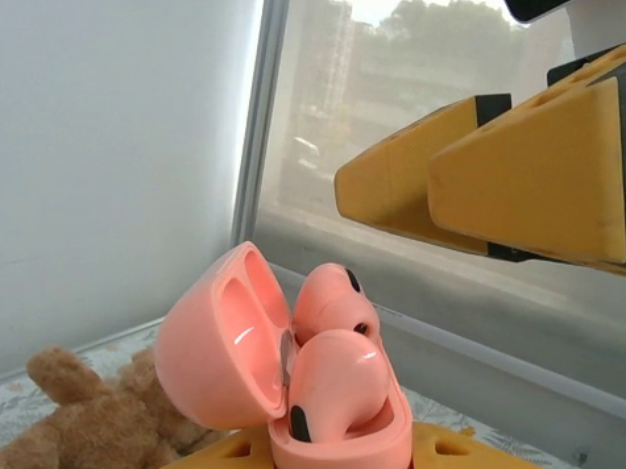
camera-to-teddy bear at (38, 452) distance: 0.416 m
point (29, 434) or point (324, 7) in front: point (29, 434)
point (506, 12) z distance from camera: 0.743 m
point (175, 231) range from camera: 0.894 m
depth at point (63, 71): 0.659 m
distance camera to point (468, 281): 0.823 m
